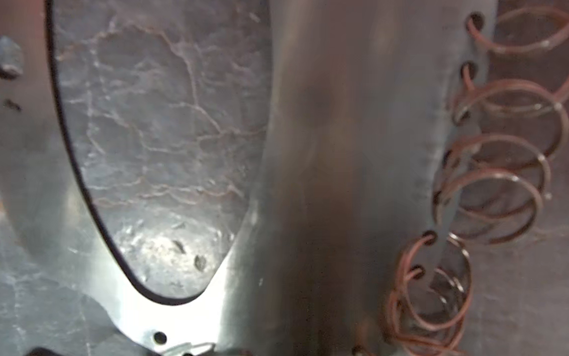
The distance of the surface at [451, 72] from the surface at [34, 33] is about 10 cm.
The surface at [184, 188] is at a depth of 9 cm.
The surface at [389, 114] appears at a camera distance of 8 cm.
